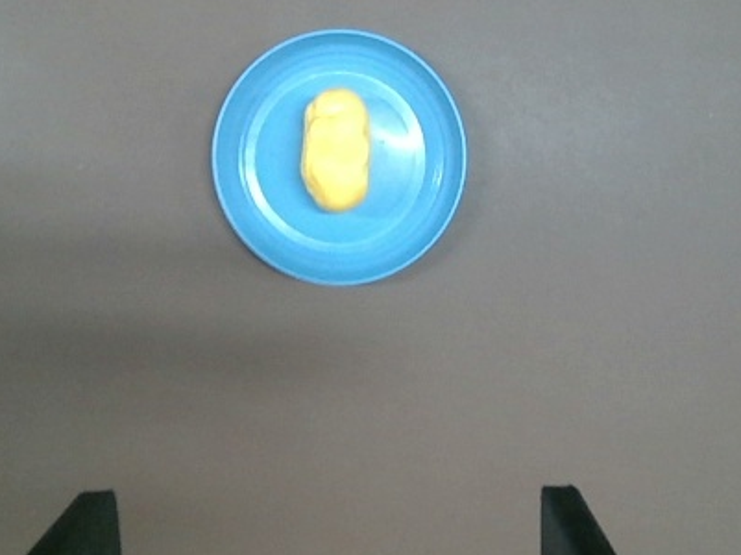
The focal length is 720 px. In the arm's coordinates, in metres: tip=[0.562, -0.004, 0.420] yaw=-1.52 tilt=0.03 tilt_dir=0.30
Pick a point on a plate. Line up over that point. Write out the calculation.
Plate: pixel (363, 245)
Spot straight below the gripper: (363, 271)
Gap right in the image ~ 0.000 m
Gap up in the image ~ 0.021 m
Image right, in the arm's axes = (cos(yaw), sin(yaw)) = (cos(-1.52), sin(-1.52)) = (0.051, -0.999)
Image up, in the arm's axes = (-sin(yaw), cos(yaw)) = (0.999, 0.051)
Move = gap right * image right + gap up * image up = 0.000 * (0.051, -0.999) + 0.021 * (0.999, 0.051) = (0.021, 0.001) m
Goal = tip + move = (0.562, -0.004) + (0.021, 0.001) = (0.583, -0.003) m
Length of the move = sqrt(0.021**2 + 0.001**2) = 0.021 m
Lined up already (within 0.02 m)? 0.021 >= 0.02, so no
